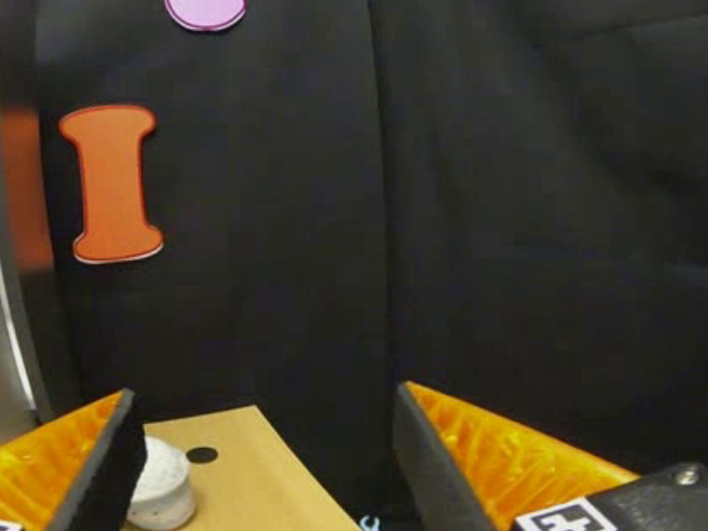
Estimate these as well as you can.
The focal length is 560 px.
Camera distance of the coaster at (159,491)? Answer in a sentence. -> From where the picture was taken, the coaster at (159,491) is about 274 millimeters away.
camera distance: the surface at (473,342) less than the surface at (4,278)? True or false? -> false
For this image, determine the depth of the surface at (363,128). Answer in a sentence. -> The distance between the lens and the surface at (363,128) is 486 millimeters.
